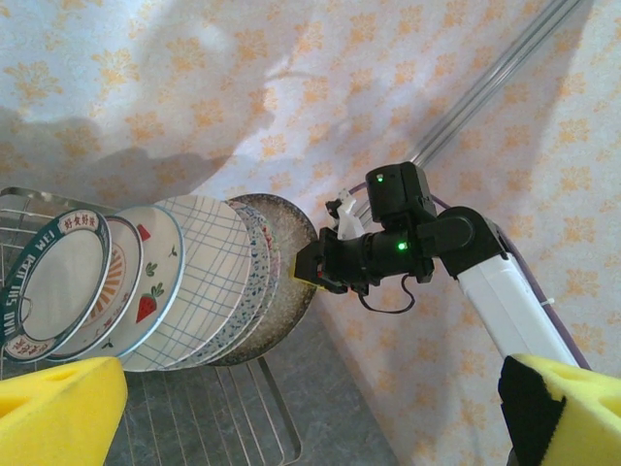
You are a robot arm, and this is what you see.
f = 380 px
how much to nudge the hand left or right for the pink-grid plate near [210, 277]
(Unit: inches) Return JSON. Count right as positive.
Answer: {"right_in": -5.1}
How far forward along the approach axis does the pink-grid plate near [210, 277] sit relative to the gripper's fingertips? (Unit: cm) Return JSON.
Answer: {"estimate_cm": 34.5}
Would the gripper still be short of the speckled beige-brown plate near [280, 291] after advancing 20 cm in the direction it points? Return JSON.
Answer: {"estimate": true}
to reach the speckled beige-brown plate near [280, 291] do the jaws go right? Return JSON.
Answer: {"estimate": false}
